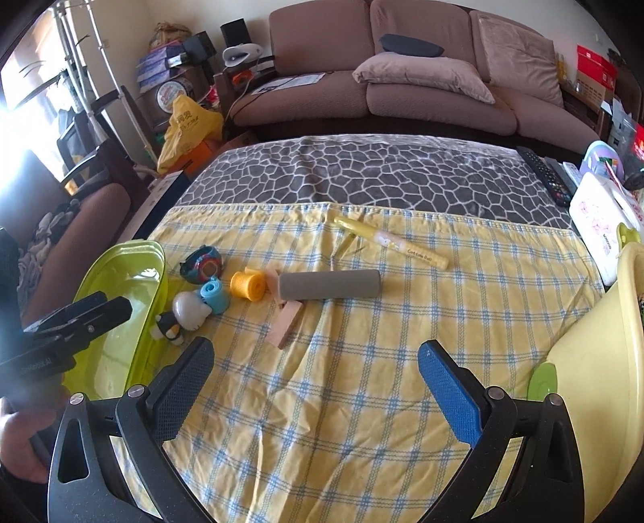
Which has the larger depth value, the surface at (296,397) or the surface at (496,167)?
the surface at (496,167)
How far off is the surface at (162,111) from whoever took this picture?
46.6 inches
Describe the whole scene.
A cluttered living room is seen from behind a black gripper, with a checked cloth spread out in front of it. Small toys and a few plain pieces lie on the cloth between a tray and a large tub. A brown sofa with cushions stands at the back, with assorted household items on either side.
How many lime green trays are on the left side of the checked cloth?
There is one lime green tray.
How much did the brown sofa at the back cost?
The photo can't show what the sofa cost, so I can't tell.
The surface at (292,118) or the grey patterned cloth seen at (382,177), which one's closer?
the grey patterned cloth seen at (382,177)
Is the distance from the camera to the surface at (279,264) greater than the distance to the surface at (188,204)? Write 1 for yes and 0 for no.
0
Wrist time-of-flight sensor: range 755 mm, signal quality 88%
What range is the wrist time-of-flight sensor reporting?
755 mm
